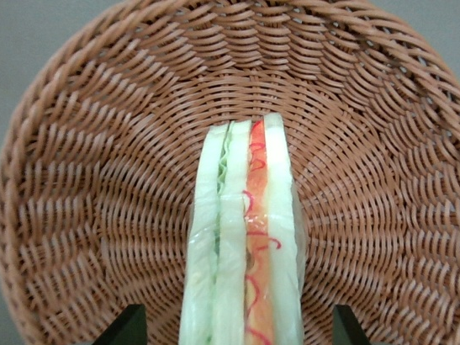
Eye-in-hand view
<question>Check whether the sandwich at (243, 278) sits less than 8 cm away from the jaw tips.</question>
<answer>Yes</answer>
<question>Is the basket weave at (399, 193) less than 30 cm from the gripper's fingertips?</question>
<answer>Yes</answer>
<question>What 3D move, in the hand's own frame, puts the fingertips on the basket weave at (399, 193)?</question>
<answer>Right: 10.2 cm; up: 5.0 cm; forward: 6.6 cm</answer>
